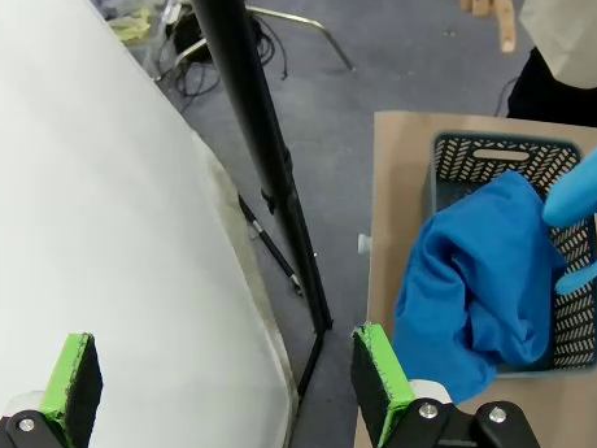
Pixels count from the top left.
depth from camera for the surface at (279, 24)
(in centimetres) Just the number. 198.3
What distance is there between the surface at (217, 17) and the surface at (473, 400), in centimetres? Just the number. 56.6
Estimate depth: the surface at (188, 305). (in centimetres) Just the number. 77.2
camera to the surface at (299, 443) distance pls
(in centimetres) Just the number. 141.3
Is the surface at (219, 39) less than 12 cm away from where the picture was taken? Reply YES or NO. NO.
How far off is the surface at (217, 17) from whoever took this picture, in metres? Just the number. 0.229
